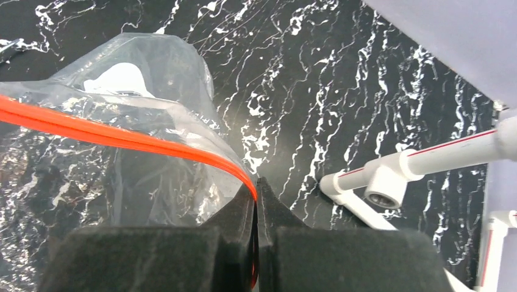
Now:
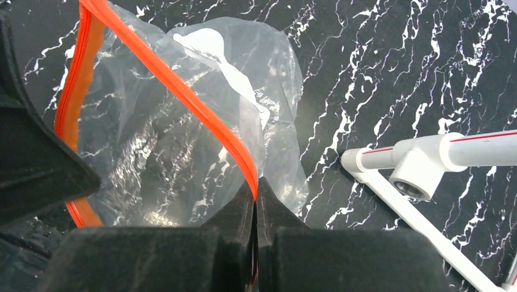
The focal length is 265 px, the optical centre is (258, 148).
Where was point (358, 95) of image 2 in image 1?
[327, 128]
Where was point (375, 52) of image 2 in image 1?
[336, 91]
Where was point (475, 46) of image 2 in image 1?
[412, 84]
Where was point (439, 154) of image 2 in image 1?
[400, 167]
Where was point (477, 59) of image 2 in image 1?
[416, 94]
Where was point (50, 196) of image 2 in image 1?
moved
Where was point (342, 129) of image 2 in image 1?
[317, 158]
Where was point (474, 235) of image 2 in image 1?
[442, 244]
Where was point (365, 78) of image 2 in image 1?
[331, 114]
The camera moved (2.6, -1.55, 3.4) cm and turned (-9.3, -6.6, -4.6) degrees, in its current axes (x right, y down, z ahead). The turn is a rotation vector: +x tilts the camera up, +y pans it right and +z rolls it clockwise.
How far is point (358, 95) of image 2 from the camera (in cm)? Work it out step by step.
Same point in image 1: (327, 128)
Lens distortion: small
With the camera's turn undone = (327, 128) rotated by (9.3, 6.6, 4.6) degrees = (366, 89)
Shift in x = 366 − 358 = 8 px, too small to triangulate
Estimated depth ≈ 40.8 cm
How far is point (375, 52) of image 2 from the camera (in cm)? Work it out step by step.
Same point in image 1: (336, 91)
Lens distortion: small
With the camera's turn undone = (336, 91) rotated by (9.3, 6.6, 4.6) degrees = (382, 49)
Shift in x = 382 − 375 = 7 px, too small to triangulate
Estimated depth ≈ 42.1 cm
